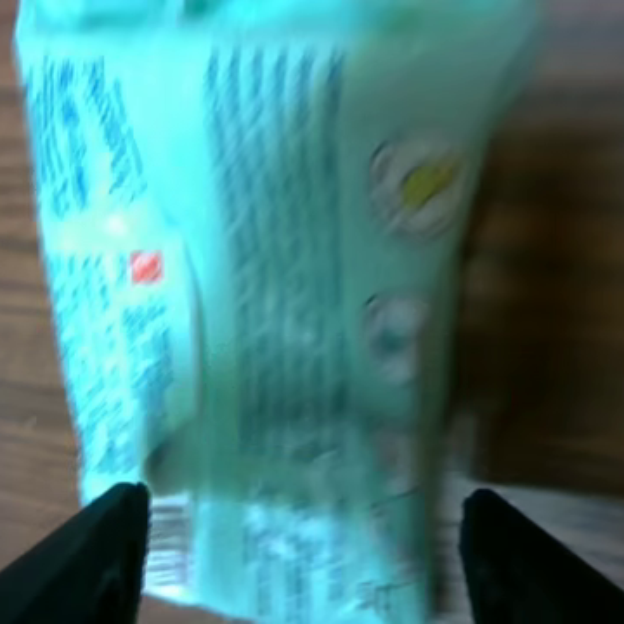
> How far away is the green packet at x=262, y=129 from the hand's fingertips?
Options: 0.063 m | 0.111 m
0.063 m
